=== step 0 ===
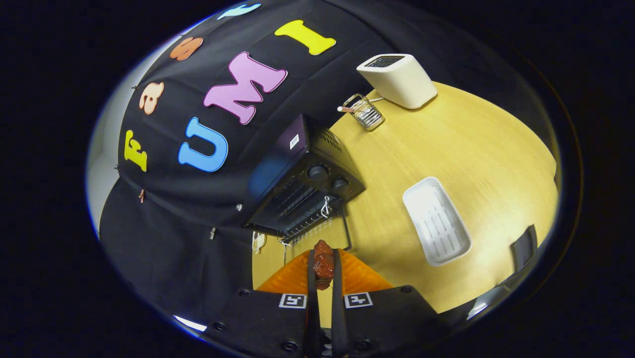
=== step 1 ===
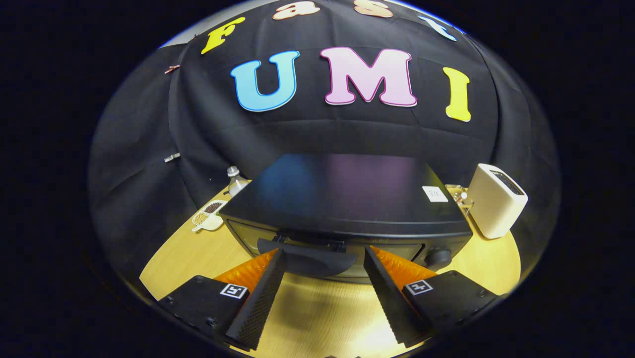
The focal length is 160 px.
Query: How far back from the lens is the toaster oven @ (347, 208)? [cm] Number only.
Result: 17.7
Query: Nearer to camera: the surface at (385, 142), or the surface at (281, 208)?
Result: surface at (281, 208)
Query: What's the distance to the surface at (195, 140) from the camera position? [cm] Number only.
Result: 64.9
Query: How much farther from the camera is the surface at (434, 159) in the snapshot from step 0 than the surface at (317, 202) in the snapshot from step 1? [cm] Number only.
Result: 7.5
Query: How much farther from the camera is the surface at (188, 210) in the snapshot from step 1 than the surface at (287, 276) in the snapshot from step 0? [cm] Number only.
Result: 67.0
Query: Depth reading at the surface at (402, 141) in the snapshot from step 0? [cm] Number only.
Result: 34.6
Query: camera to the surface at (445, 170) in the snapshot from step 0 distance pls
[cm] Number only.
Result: 24.1
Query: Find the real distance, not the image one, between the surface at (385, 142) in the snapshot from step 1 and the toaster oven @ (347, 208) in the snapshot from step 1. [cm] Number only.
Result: 52.2
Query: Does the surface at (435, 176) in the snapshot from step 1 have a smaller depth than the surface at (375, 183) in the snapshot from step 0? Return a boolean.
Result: true
